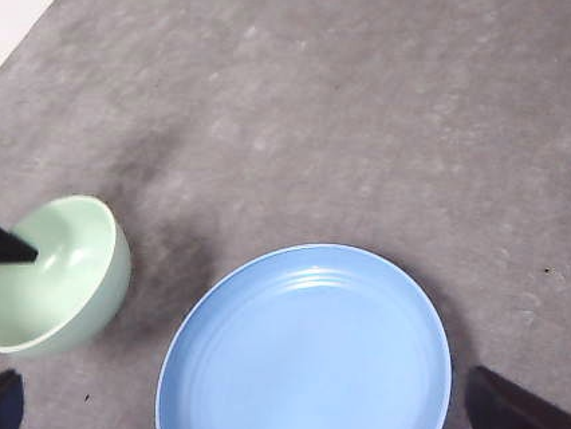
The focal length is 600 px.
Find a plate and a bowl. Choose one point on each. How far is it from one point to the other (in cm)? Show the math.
Plate: at (303, 394), depth ~ 40.2 cm
Bowl: at (47, 304), depth ~ 51.1 cm
Difference in the image plane ~ 21.1 cm
Depth difference = 51.1 - 40.2 = 10.9 cm
Straight-line distance = sqrt(difference in the image plane**2 + depth difference**2) = sqrt(21.1**2 + 10.9**2) = 23.7 cm
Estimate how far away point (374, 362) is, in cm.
39.6
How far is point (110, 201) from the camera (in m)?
0.617
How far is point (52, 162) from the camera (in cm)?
70.5
